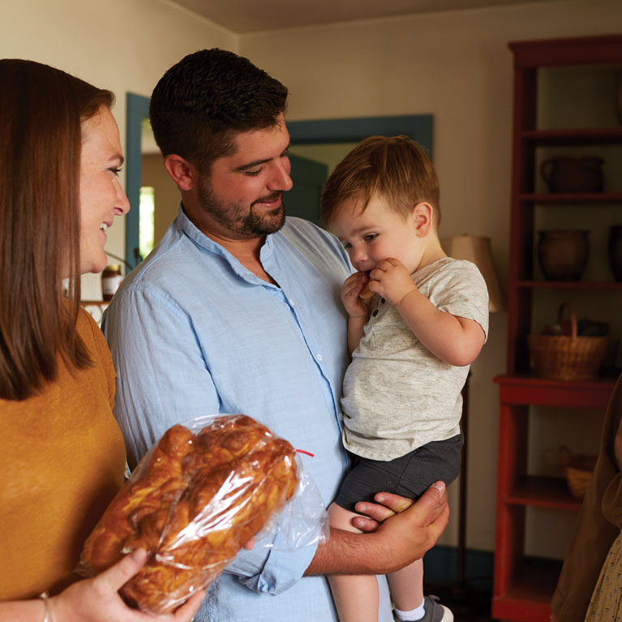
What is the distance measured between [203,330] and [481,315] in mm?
544

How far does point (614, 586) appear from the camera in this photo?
6.59 feet

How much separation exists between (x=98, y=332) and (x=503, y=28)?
3430 millimetres

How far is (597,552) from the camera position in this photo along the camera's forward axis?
2.14 metres

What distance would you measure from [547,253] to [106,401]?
9.59ft

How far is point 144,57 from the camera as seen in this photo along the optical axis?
12.3 feet

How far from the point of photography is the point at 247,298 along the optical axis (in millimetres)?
1447

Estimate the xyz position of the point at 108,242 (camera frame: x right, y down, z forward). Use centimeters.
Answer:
(-95, -32, 351)

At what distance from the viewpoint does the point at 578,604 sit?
215cm

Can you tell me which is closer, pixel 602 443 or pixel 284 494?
pixel 284 494

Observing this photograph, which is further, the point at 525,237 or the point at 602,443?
the point at 525,237

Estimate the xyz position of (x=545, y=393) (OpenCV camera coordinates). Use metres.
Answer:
(1.11, 0.39, 3.52)

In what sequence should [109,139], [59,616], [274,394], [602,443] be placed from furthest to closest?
[602,443] > [274,394] > [109,139] > [59,616]

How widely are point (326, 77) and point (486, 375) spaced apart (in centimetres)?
194

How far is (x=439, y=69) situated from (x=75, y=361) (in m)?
3.48

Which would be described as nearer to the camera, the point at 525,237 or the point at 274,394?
the point at 274,394

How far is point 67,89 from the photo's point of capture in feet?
3.35

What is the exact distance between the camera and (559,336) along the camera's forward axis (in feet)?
11.4

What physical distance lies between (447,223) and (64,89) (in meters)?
3.29

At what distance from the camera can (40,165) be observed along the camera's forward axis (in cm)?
97

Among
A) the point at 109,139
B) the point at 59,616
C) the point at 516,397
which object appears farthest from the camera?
the point at 516,397

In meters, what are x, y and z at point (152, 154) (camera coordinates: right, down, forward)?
(-1.76, -1.74, 8.28)

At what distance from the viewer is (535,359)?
3.60 meters
